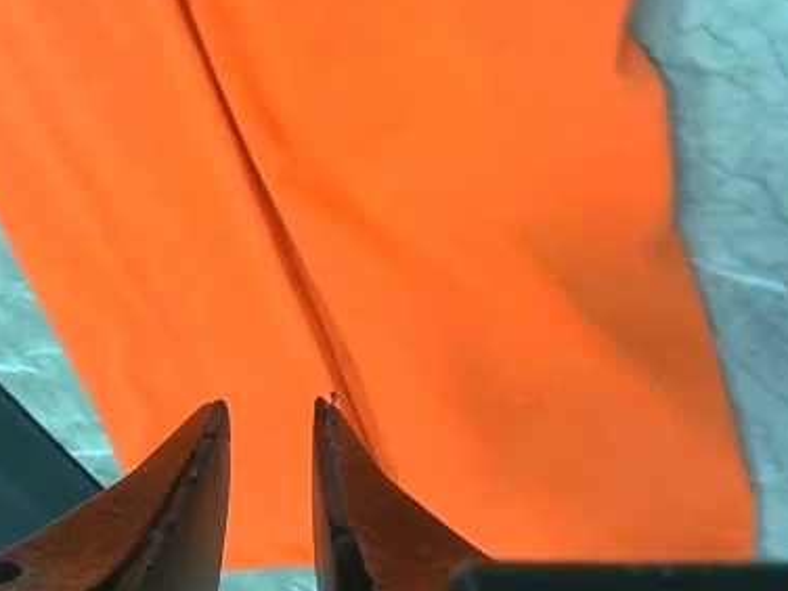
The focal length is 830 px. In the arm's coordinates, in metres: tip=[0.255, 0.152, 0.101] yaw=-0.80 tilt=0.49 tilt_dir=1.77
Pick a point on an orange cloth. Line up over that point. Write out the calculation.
Orange cloth: pixel (296, 95)
Spot straight below the gripper: (418, 213)
Gap right in the image ≈ -0.034 m
Gap up in the image ≈ 0.028 m
Image right, in the arm's axes = (cos(yaw), sin(yaw)) = (cos(-0.80), sin(-0.80)) = (0.697, -0.717)
Image up, in the arm's axes = (-sin(yaw), cos(yaw)) = (0.717, 0.697)
Move = gap right × image right + gap up × image up = -0.034 × (0.697, -0.717) + 0.028 × (0.717, 0.697) = (-0.004, 0.044) m
Goal = tip + move = (0.255, 0.152) + (-0.004, 0.044) = (0.251, 0.196) m
Length of the move = √((-0.004)² + 0.044²) = 0.044 m
Lined up before the move (within 0.02 m)? 0.044 ≥ 0.02, so no
